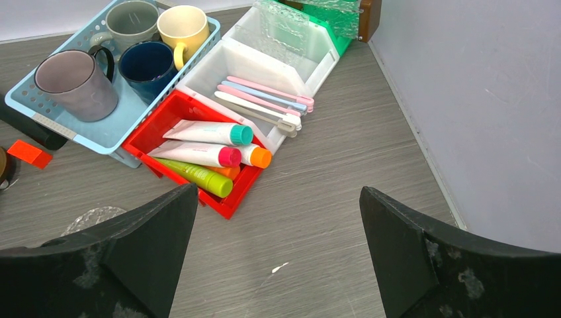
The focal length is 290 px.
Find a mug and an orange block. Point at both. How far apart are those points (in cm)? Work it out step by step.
Mug: pixel (71, 77), depth ~ 46.9 cm
Orange block: pixel (22, 150), depth ~ 45.2 cm
Offset in the image plane ~ 13.8 cm
Depth offset = 46.9 - 45.2 = 1.7 cm
Straight-line distance = sqrt(offset in the image plane**2 + depth offset**2) = sqrt(13.8**2 + 1.7**2) = 13.9 cm
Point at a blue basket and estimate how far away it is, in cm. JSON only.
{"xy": [102, 135], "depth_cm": 49.0}
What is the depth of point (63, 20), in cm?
58.8
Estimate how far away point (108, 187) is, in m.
0.456
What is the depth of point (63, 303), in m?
0.061
